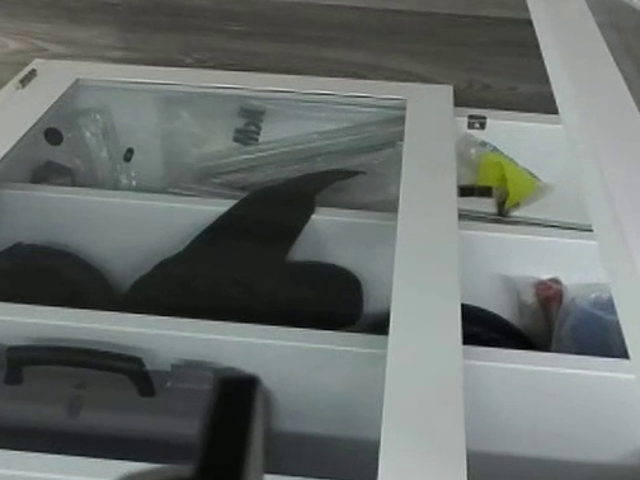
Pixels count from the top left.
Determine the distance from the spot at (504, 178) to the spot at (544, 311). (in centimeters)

Approximately 26.7 cm

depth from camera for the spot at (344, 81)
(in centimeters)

Approximately 138.5 cm

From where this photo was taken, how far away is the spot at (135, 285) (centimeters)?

Approximately 104.5 cm

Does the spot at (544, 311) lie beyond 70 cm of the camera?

Yes

